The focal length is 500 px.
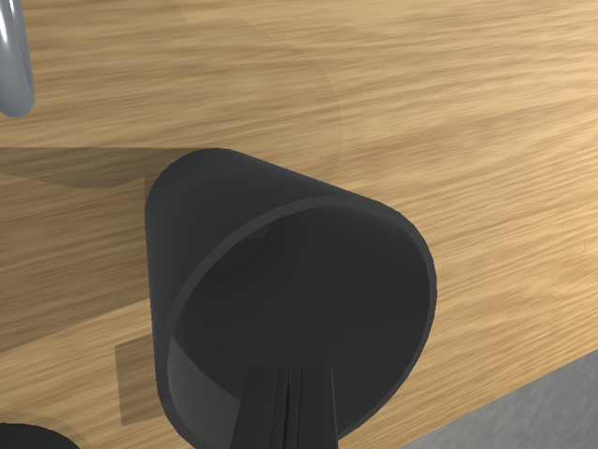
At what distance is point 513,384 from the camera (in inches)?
15.98

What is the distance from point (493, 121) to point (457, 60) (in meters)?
0.049

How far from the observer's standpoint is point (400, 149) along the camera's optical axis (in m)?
0.271

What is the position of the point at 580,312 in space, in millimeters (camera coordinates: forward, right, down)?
(409, 236, 74)

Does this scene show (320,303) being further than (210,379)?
Yes

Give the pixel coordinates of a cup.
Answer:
(277, 289)

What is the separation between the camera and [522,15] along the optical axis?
27.2 centimetres

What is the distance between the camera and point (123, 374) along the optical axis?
25.1 centimetres

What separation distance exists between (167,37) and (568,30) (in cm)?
23.3

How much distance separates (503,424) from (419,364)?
79.35 inches

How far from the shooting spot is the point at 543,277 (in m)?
0.369

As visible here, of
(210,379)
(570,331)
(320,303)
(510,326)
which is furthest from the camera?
(570,331)

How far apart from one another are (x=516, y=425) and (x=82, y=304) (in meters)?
2.291

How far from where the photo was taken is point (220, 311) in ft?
0.717

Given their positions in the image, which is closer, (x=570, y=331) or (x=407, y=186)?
(x=407, y=186)

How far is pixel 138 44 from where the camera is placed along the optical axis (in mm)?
199

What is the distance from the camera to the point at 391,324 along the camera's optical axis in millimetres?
179

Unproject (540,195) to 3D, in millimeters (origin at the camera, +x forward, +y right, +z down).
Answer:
(334, 164, -19)
